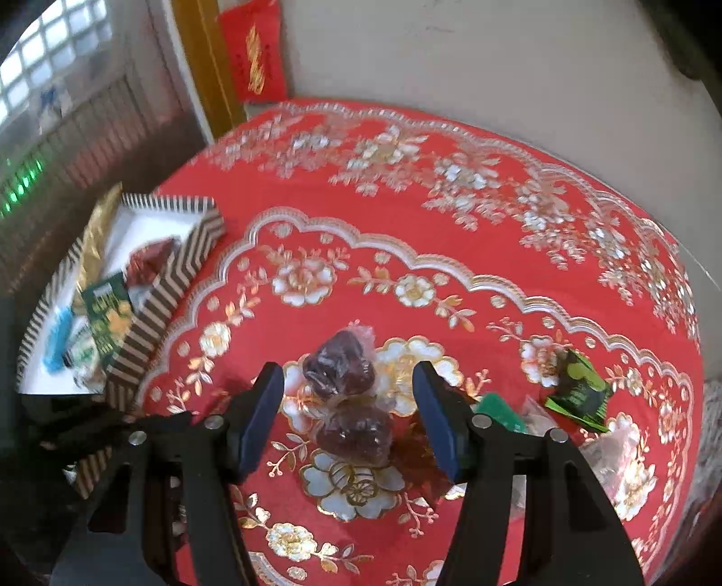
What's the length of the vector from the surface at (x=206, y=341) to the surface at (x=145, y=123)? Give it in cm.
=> 54.5cm
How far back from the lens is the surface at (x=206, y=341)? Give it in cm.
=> 19.4cm
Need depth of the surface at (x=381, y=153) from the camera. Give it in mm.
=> 306mm
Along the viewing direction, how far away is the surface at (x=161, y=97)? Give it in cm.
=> 38.1cm
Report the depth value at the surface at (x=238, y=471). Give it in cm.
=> 6.0cm
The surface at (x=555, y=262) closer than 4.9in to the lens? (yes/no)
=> No
